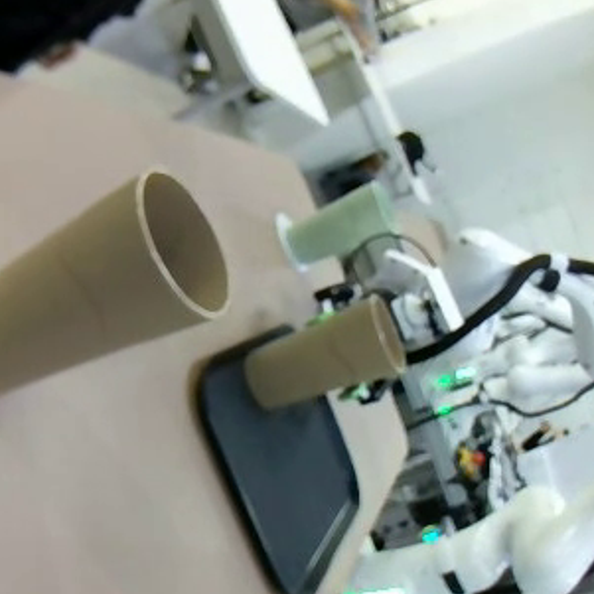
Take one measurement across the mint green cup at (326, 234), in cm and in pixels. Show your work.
Actual span ≈ 16.7 cm
Opposite edges: (291, 252), (390, 203)
Span in the image = √((390 - 291)² + (252 - 203)²) = 110 px
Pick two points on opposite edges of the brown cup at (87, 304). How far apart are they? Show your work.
Actual span ≈ 7.0 cm
Opposite edges: (52, 233), (110, 349)
Span in the image = √((110 - 52)² + (349 - 233)²) = 130 px
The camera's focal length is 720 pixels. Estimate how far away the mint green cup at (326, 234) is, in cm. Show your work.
Distance = focal length × actual span / span in the image = 720 × 16.7 / 110 = 109.3 cm
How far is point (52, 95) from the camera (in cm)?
59.4
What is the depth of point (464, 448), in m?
2.616
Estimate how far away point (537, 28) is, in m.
3.689
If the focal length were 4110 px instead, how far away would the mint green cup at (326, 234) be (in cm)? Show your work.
Distance = focal length × actual span / span in the image = 4110 × 16.7 / 110 = 624.0 cm
